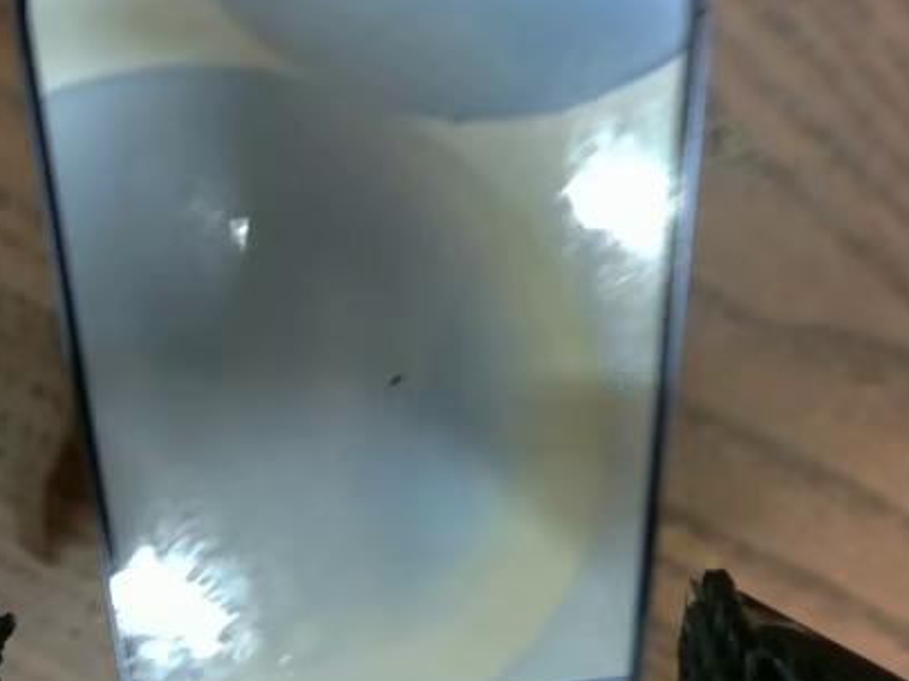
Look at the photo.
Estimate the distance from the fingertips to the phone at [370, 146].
6.0 cm
